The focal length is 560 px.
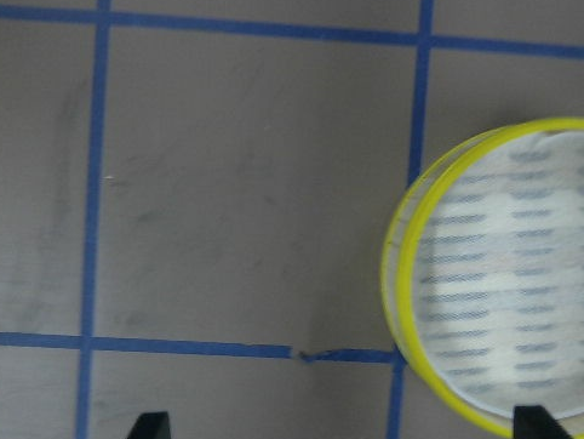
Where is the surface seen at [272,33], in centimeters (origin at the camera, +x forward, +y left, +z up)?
(41.1, 1.5, 13.7)

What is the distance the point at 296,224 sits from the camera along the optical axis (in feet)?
1.390

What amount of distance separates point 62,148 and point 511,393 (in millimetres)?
378

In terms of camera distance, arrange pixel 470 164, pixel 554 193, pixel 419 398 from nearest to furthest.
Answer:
pixel 470 164 → pixel 554 193 → pixel 419 398

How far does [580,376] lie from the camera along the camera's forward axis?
1.361 feet

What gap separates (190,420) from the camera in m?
0.433

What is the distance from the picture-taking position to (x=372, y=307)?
431 mm

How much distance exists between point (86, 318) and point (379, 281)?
22.4 centimetres

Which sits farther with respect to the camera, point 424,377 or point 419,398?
point 419,398

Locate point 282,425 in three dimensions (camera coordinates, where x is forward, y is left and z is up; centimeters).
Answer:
(43.6, 0.7, -15.9)

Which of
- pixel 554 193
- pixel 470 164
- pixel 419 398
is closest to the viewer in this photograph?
pixel 470 164

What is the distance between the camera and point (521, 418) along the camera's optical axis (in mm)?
139

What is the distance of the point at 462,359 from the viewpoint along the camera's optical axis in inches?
16.15

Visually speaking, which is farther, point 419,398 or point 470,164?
point 419,398

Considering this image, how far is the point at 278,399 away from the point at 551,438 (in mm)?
329

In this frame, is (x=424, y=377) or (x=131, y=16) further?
(x=131, y=16)

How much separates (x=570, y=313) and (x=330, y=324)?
17.8 centimetres

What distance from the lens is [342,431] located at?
0.438m

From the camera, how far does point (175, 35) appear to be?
0.409m

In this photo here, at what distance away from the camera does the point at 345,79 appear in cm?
41.5

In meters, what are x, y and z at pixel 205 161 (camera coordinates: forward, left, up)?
(0.418, 0.065, 0.043)

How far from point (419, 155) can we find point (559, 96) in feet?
0.380

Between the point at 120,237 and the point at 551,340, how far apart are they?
329 mm
